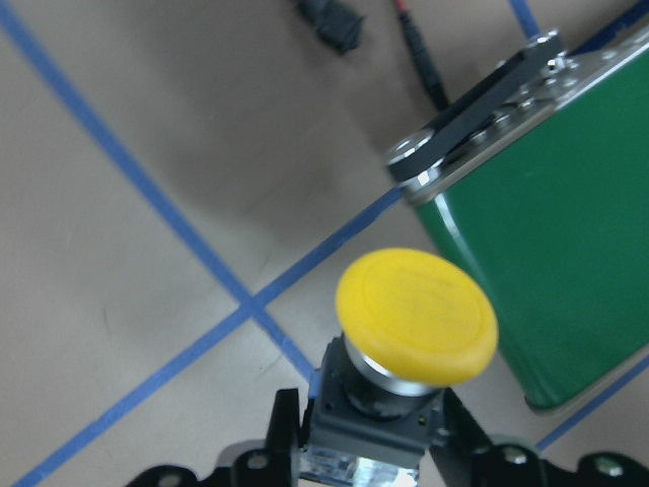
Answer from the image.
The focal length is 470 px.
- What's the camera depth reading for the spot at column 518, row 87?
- 24.3 centimeters
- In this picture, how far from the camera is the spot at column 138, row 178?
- 27.2 centimeters
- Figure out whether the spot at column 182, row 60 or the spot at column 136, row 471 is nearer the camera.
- the spot at column 182, row 60
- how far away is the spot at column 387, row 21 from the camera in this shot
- 27.0 centimeters
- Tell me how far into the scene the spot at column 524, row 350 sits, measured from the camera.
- 25.0 centimeters
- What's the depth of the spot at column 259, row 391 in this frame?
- 31.5 centimeters
